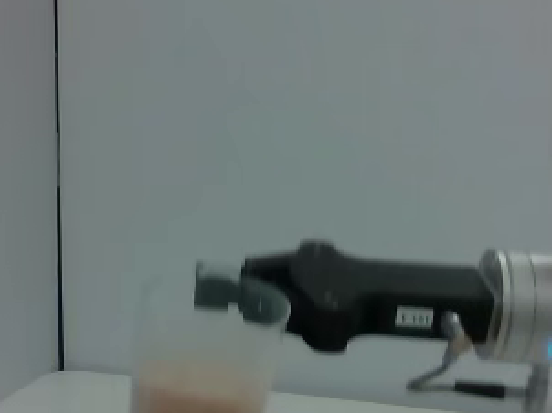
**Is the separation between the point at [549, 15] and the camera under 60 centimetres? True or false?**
False

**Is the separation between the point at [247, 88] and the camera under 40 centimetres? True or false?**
False

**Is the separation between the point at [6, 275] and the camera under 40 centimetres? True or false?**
False

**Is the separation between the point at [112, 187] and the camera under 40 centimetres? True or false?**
False

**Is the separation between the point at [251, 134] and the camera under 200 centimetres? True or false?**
True

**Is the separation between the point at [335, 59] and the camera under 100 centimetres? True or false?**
True

